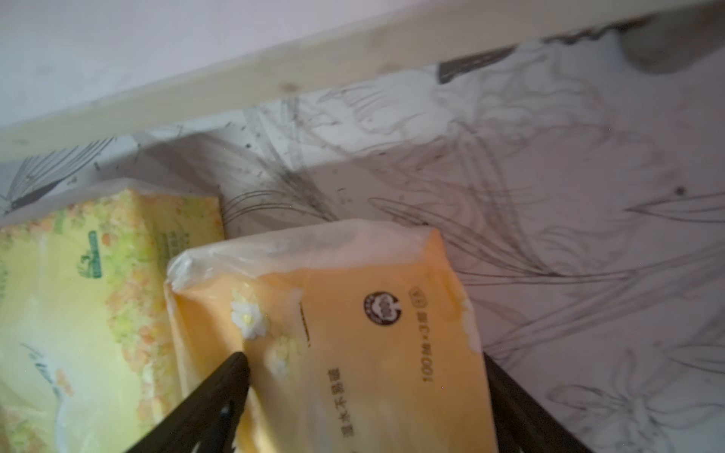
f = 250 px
Input: What's the range from the camera to the surface at x=557, y=273? A rough figure will do.
Output: Around 9 cm
Input: How far away does the surface at x=64, y=340 sit from the point where this was shot? A rough figure will do.
Output: Around 10 cm
Input: What's the z-distance of the surface at x=554, y=174 from the camera? A rough figure will do.
Output: Around 9 cm
Input: What's the camera's distance to the surface at x=371, y=219? A rough figure will do.
Output: Around 11 cm
